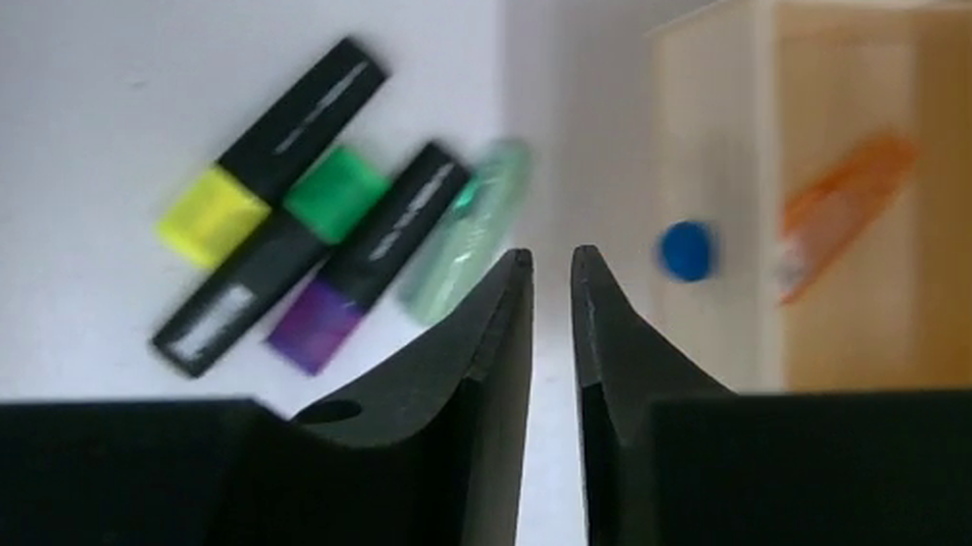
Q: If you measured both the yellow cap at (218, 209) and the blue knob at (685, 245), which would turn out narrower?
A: the blue knob
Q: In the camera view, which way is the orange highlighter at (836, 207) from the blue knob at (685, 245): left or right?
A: right
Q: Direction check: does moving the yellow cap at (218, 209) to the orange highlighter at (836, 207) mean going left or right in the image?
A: right
